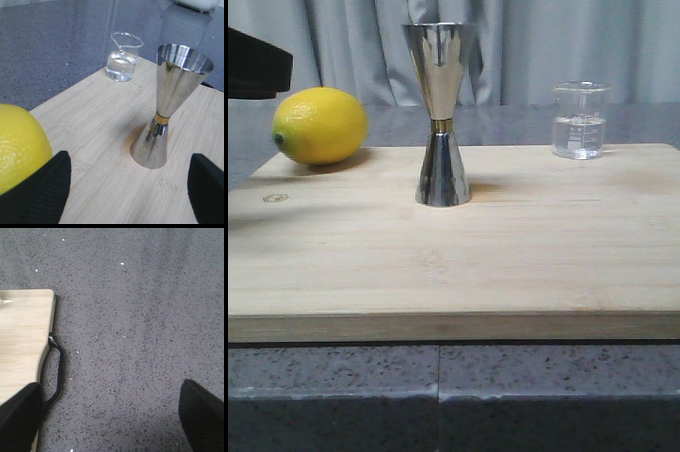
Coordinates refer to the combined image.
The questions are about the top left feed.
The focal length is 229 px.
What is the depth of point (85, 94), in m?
0.31
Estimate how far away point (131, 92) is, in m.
0.34
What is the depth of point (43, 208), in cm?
8.1
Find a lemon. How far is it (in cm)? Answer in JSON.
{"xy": [8, 149], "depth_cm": 15.0}
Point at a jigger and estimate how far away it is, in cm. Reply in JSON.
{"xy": [169, 105], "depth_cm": 20.0}
